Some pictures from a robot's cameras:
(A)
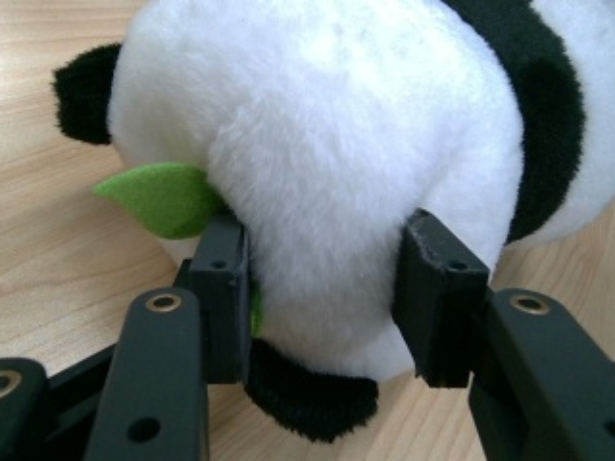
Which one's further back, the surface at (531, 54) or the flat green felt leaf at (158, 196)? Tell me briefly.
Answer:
It would be the surface at (531, 54).
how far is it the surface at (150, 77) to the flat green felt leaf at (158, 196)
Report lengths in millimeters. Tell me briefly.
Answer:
It comes to 34 millimetres.
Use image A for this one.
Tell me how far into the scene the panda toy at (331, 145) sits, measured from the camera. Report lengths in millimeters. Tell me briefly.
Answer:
Looks like 100 millimetres.
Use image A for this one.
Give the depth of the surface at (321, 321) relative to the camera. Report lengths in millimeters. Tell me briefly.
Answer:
It's 112 millimetres away.
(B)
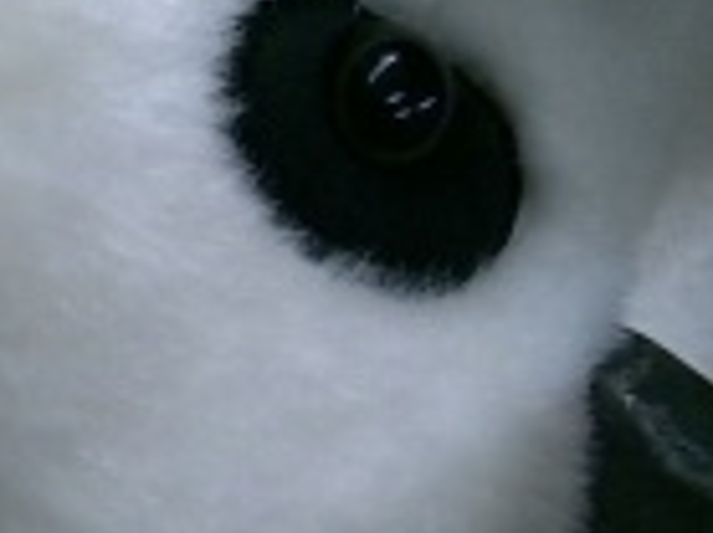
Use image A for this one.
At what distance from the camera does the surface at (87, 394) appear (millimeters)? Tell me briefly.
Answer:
67 millimetres from the camera.
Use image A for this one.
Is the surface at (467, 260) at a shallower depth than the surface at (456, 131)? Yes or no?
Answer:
Yes.
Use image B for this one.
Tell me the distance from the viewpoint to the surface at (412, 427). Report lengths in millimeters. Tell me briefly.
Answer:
That's 94 millimetres.
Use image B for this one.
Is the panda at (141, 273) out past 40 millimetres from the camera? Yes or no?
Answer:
Yes.
